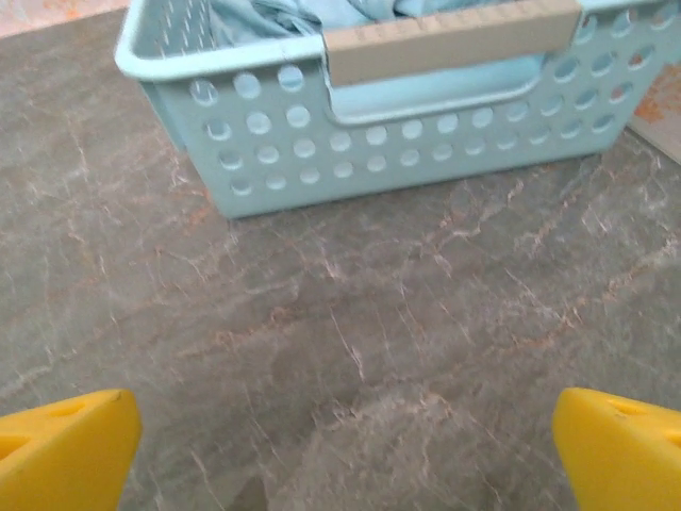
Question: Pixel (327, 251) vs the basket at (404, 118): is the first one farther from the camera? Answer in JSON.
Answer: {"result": true}

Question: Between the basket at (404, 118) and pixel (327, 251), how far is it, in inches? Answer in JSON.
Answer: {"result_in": 2.5}

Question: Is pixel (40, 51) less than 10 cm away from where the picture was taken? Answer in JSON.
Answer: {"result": false}

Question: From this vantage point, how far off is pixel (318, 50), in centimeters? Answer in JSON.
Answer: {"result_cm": 12.4}

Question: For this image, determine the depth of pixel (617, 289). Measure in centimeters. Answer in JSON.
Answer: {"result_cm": 16.1}

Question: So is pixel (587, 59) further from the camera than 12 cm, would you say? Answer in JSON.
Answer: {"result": true}

